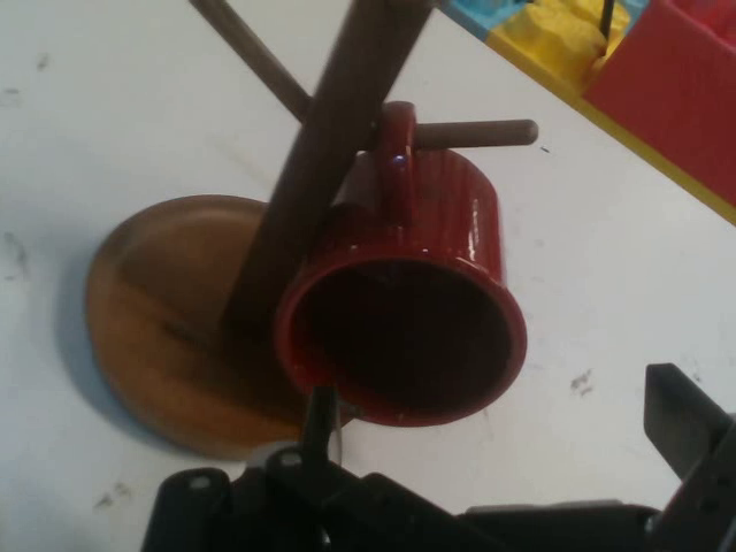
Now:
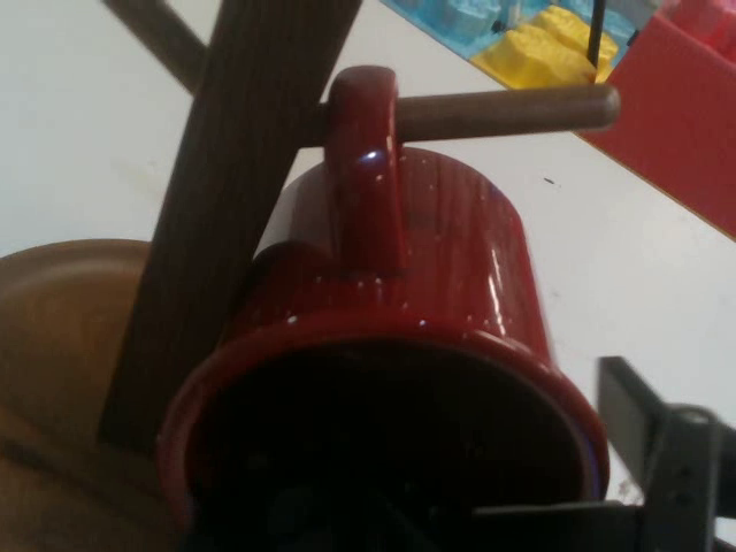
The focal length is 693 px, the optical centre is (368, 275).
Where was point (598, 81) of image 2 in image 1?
[608, 52]
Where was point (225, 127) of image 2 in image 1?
[317, 140]
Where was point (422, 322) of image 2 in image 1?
[425, 251]
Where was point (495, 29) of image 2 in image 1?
[515, 0]
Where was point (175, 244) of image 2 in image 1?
[282, 204]
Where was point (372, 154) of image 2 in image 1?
[398, 156]
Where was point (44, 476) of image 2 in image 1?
[189, 344]
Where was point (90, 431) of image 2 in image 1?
[214, 319]
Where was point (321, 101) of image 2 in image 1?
[372, 125]
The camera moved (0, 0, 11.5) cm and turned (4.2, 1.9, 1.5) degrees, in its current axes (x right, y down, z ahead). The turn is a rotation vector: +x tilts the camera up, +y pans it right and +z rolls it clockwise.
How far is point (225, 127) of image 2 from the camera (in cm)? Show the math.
In image 1: (317, 140)
Lens distortion: small
With the camera's turn undone = (317, 140) rotated by (-4.2, -1.9, -1.5) degrees = (292, 193)
Parallax in x = 292 - 225 = 67 px
Pixels from centre = 292 - 368 = -76 px
Depth = (focal length * move right - pixels from centre * move ahead) / parallax = (693 * 0 - (-76) * 11.5) / 67 = (0 - (-874)) / 67 = 874 / 67 = 13.0 cm
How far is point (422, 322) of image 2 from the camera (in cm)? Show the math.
In image 1: (425, 251)
Lens distortion: small
With the camera's turn undone = (425, 251) rotated by (-4.2, -1.9, -1.5) degrees = (402, 301)
Parallax in y = 301 - 322 = -21 px
Pixels from centre = 301 - 275 = 26 px
Depth = (focal length * move down - pixels from centre * move ahead) / parallax = (693 * 0 - 26 * 11.5) / (-21) = (0 - 299) / (-21) = -299 / (-21) = 14.2 cm
